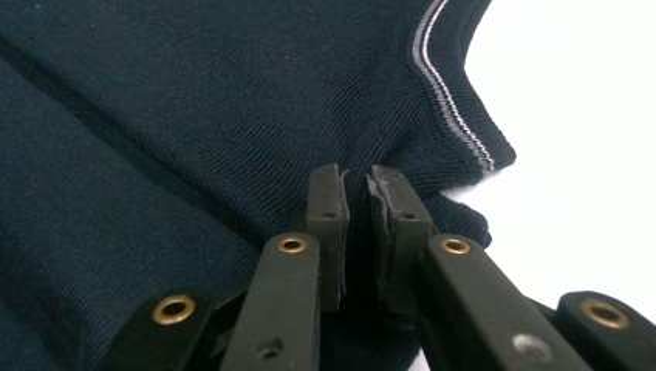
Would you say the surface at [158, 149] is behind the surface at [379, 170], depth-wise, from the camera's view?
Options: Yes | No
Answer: Yes
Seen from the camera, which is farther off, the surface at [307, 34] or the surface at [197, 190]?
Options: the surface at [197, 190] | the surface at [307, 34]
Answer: the surface at [307, 34]
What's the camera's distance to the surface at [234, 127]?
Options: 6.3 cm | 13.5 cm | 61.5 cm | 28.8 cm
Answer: 13.5 cm
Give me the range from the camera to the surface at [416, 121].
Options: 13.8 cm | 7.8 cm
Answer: 13.8 cm
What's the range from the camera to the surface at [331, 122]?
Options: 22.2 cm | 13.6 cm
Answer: 13.6 cm
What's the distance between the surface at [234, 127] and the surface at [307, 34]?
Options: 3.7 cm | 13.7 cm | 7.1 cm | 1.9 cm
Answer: 7.1 cm
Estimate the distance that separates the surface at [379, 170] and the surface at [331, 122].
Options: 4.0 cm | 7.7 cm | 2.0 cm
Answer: 4.0 cm
